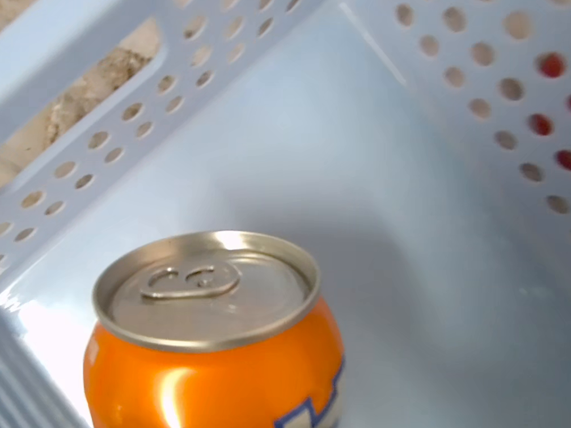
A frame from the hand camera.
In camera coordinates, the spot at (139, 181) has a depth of 15.8 cm.
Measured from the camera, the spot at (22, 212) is 11.6 cm away.
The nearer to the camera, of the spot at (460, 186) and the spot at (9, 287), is the spot at (9, 287).
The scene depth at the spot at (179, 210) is 16.0 cm.
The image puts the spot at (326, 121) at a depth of 17.5 cm.
